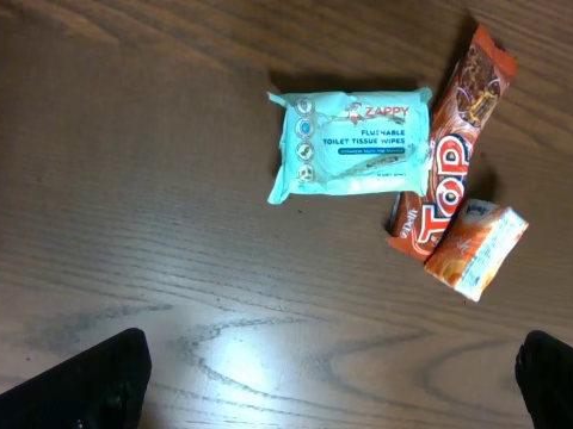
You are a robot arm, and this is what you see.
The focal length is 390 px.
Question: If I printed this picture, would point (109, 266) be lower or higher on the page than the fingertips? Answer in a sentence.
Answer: In the picture, point (109, 266) appears higher than the fingertips.

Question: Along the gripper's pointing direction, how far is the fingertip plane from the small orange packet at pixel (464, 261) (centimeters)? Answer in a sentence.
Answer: The fingertips would come level with the small orange packet at pixel (464, 261) after a forward move of 17.2 centimeters.

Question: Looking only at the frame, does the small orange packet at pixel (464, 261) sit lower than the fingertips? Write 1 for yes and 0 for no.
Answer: 0.

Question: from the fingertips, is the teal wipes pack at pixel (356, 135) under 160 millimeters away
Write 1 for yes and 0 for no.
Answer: 0

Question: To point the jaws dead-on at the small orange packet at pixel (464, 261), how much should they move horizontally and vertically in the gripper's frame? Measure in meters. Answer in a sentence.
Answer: To line the gripper up with the small orange packet at pixel (464, 261) in its own frame, it should move 0.099 meters right and 0.084 meters down.

